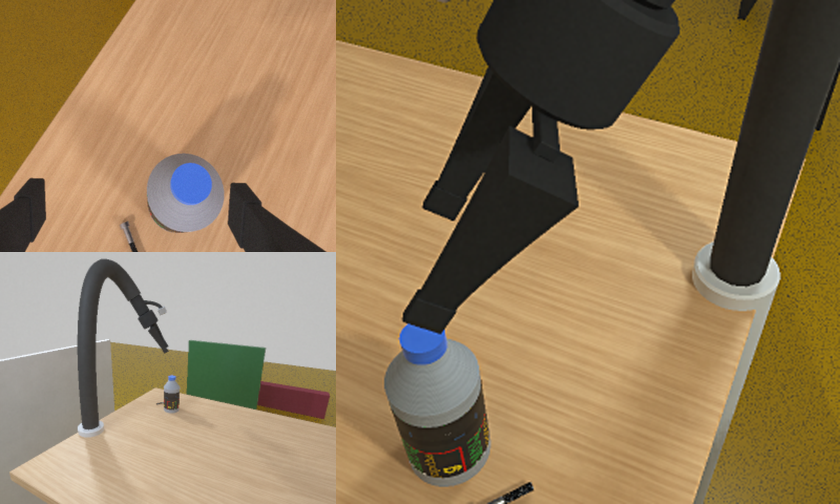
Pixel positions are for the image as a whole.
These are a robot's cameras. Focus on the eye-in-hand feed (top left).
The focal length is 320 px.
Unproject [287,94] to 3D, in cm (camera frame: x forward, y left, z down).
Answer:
(44.2, -15.3, -4.2)

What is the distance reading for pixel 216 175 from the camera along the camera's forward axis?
291 mm

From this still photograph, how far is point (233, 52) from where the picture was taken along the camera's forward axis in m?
0.46

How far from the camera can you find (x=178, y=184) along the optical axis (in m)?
0.25

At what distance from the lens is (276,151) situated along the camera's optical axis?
1.366 ft

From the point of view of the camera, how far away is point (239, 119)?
0.43 meters

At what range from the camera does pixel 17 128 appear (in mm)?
1212

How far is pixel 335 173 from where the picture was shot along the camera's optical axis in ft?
1.35

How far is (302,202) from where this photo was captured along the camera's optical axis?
39.8cm

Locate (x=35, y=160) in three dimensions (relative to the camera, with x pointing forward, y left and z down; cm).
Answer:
(39.4, 16.8, 4.4)

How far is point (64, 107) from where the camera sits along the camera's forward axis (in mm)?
418
